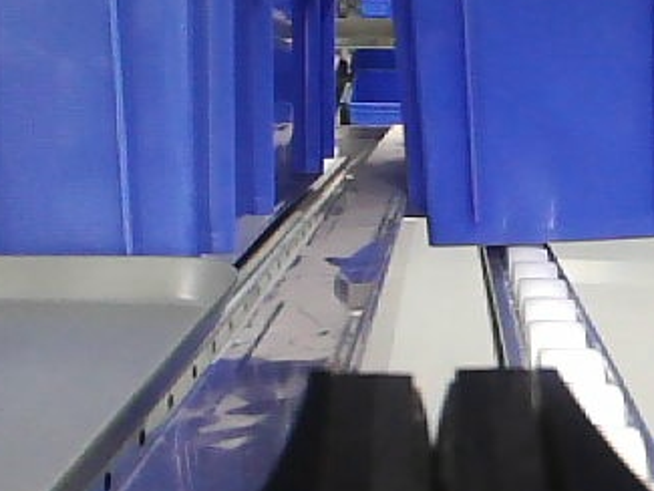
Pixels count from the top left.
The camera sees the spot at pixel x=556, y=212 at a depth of 53.1 cm.
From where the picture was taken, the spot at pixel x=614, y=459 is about 9.2 cm away.
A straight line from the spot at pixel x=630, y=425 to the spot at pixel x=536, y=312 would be 13.4 cm long.
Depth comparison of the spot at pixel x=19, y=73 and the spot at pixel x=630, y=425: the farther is the spot at pixel x=19, y=73.
